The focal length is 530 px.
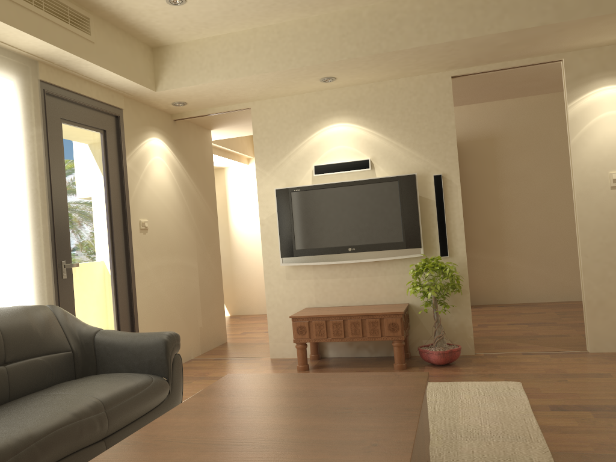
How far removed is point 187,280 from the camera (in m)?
5.70

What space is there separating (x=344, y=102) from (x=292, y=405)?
358 cm

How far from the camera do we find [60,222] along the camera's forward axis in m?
3.98

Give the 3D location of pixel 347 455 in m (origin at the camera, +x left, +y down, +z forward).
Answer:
(-0.12, 0.69, 1.64)

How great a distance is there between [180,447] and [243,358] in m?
3.73

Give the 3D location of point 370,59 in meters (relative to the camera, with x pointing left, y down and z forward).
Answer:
(-0.51, -1.41, 4.39)

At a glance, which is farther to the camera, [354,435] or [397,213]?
[397,213]

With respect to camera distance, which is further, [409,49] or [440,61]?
[440,61]

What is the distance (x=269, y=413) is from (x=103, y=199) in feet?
10.1

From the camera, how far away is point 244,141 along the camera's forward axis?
8.53 meters

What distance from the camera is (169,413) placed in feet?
7.26

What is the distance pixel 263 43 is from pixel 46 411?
3300mm

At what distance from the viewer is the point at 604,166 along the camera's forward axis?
14.9ft

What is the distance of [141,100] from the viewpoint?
5.04 meters

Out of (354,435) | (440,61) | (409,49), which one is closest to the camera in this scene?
(354,435)

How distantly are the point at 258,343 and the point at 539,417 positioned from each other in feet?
11.9

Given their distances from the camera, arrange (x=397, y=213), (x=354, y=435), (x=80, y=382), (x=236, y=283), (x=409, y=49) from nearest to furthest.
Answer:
(x=354, y=435)
(x=80, y=382)
(x=409, y=49)
(x=397, y=213)
(x=236, y=283)

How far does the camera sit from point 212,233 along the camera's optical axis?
6359 mm

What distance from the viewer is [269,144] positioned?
211 inches

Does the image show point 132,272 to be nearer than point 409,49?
No

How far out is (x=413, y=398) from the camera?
2.15 metres

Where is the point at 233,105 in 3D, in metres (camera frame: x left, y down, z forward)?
(0.77, -1.29, 5.47)

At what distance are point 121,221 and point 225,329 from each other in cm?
230
